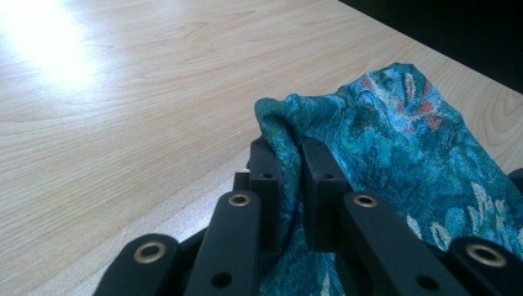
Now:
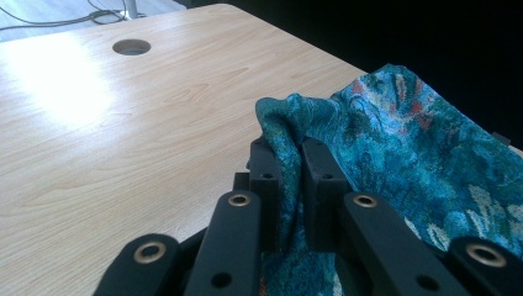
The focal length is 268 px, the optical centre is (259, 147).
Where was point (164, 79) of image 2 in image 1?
[156, 14]
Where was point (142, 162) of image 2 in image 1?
[122, 98]
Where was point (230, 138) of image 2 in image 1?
[232, 80]
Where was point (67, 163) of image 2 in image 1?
[24, 93]
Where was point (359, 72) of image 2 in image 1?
[381, 25]
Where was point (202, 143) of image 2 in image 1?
[199, 83]
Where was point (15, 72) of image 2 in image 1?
out of view
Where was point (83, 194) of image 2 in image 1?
[42, 129]
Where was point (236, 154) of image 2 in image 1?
[239, 98]
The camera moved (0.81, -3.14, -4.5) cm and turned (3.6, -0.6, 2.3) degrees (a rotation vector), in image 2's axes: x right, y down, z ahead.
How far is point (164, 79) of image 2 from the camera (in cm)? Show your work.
Match in image 1: (156, 14)
Lens distortion: small
With the camera's turn undone = (156, 14) rotated by (-3.6, 0.6, -2.3) degrees = (157, 39)
Shift in y = 39 - 79 = -40 px
Pixels from centre = 39 - 147 = -108 px
Depth = (focal length × move down - pixels from centre × move ahead) / shift = (268 × (-3.14) - (-108) × (-4.5)) / (-40) = (-841.52 - 486) / (-40) = -1327.52 / (-40) = 33.2 cm
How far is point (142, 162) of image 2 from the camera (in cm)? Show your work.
Match in image 1: (122, 98)
Lens distortion: small
With the camera's turn undone = (122, 98) rotated by (-3.6, 0.6, -2.3) degrees = (125, 121)
Shift in y = 121 - 162 = -41 px
Pixels from centre = 121 - 147 = -26 px
Depth = (focal length × move down - pixels from centre × move ahead) / shift = (268 × (-3.14) - (-26) × (-4.5)) / (-41) = (-841.52 - 117) / (-41) = -958.52 / (-41) = 23.4 cm
